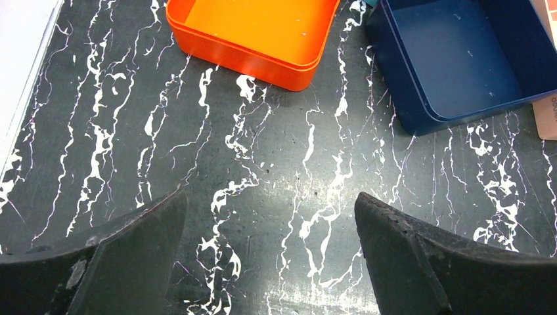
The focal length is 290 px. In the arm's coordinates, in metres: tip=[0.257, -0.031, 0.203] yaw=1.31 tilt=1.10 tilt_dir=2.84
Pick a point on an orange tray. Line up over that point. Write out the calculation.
Orange tray: pixel (258, 36)
Going straight down, the gripper lands at: (258, 210)
Error right in the image ≈ -0.004 m
Error up in the image ≈ 0.227 m
Image right, in the arm's axes = (cos(yaw), sin(yaw)) = (cos(1.31), sin(1.31)) = (0.258, 0.966)
Image up, in the arm's axes = (-sin(yaw), cos(yaw)) = (-0.966, 0.258)
Move = error right × image right + error up × image up = -0.004 × (0.258, 0.966) + 0.227 × (-0.966, 0.258) = (-0.220, 0.055) m
New position = tip + move = (0.257, -0.031) + (-0.220, 0.055) = (0.037, 0.024) m
Length of the move = √((-0.220)² + 0.055²) = 0.227 m
Lined up before moving (within 0.02 m)? 0.227 ≥ 0.02, so no
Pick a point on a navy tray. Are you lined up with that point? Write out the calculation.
Navy tray: pixel (465, 50)
Going straight down, the gripper lands at: (258, 210)
Error right in the image ≈ 0.286 m
Error up in the image ≈ 0.219 m
Image right, in the arm's axes = (cos(yaw), sin(yaw)) = (cos(1.31), sin(1.31)) = (0.258, 0.966)
Image up, in the arm's axes = (-sin(yaw), cos(yaw)) = (-0.966, 0.258)
Move = error right × image right + error up × image up = 0.286 × (0.258, 0.966) + 0.219 × (-0.966, 0.258) = (-0.138, 0.333) m
New position = tip + move = (0.257, -0.031) + (-0.138, 0.333) = (0.119, 0.302) m
Length of the move = √((-0.138)² + 0.333²) = 0.360 m
Lined up (within 0.02 m)? 0.360 ≥ 0.02, so no
